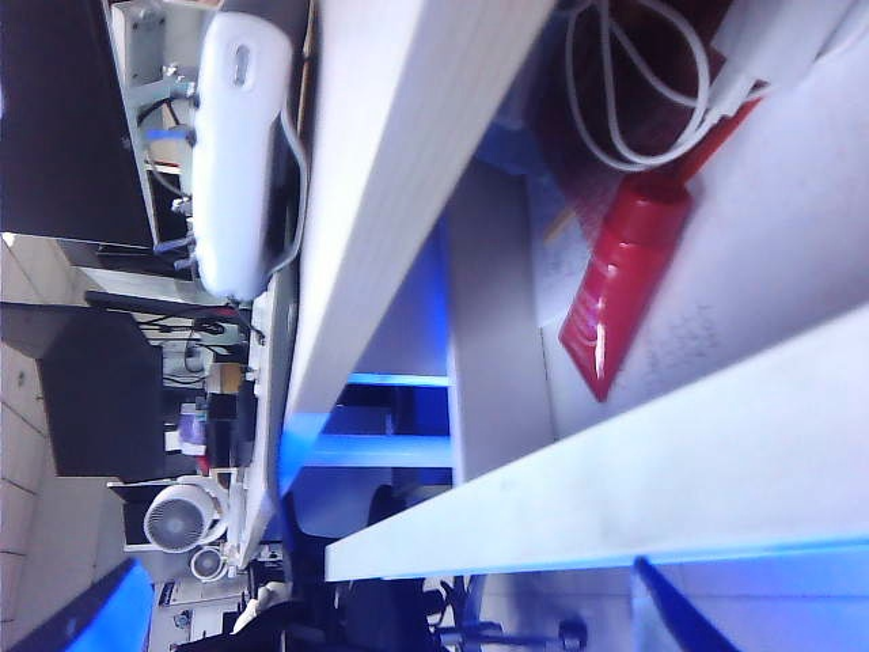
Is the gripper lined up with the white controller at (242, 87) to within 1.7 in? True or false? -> false
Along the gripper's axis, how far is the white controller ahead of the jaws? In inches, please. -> about 9.8 in
